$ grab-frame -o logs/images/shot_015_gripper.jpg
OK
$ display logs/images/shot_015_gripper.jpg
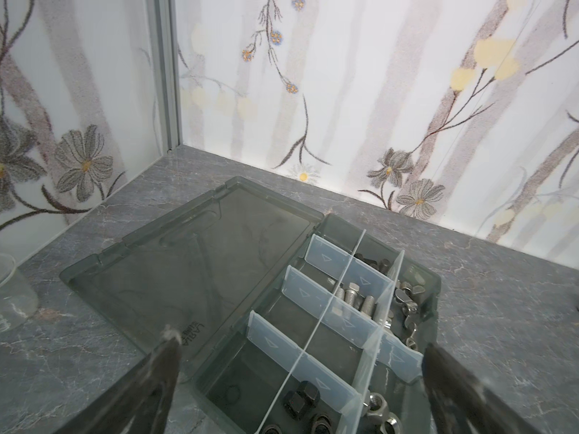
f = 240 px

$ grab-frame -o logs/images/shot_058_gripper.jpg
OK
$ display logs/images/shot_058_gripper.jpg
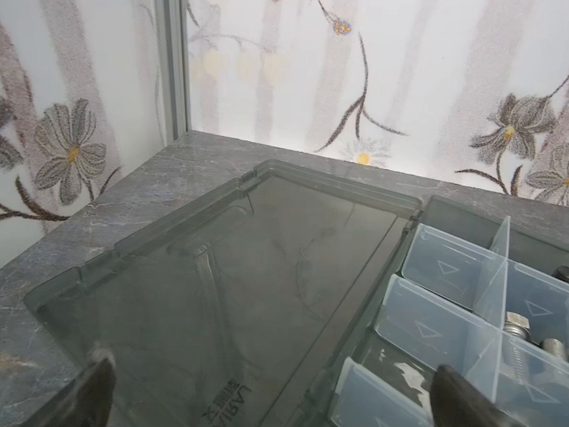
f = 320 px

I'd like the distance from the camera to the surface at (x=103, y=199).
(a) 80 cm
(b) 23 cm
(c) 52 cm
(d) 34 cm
(d)
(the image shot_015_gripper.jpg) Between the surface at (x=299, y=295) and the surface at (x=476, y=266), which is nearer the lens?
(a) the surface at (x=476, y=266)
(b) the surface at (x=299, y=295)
(b)
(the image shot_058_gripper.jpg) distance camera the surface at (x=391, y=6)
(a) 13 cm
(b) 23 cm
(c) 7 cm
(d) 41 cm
(d)
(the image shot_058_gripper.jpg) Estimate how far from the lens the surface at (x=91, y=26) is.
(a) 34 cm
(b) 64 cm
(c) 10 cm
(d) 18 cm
(a)
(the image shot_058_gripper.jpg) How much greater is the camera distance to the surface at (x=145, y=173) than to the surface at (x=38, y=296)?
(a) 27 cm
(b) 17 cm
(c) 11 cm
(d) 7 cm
(b)
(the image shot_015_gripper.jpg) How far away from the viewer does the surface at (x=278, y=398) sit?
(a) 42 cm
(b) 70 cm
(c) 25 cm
(c)
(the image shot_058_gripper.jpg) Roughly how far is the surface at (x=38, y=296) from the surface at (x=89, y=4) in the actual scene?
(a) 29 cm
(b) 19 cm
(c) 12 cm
(a)
